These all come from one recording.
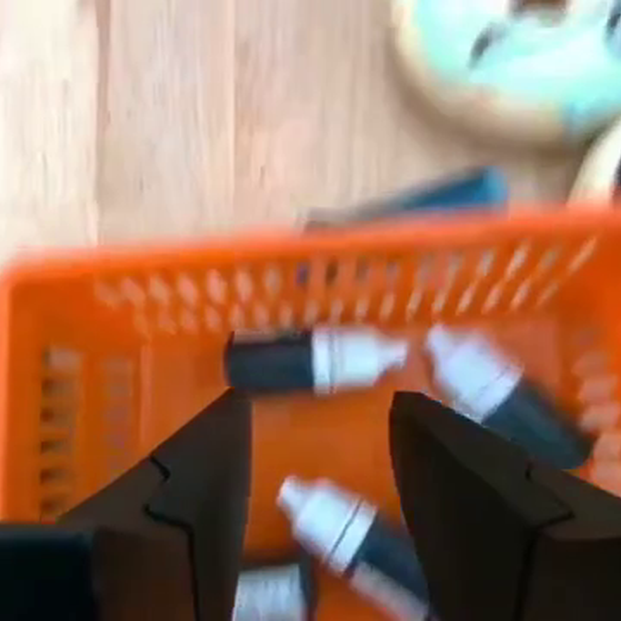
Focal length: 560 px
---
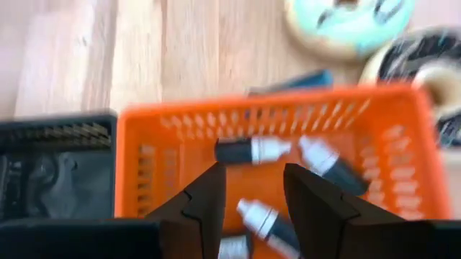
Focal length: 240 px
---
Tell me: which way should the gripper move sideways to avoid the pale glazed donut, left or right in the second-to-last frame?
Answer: left
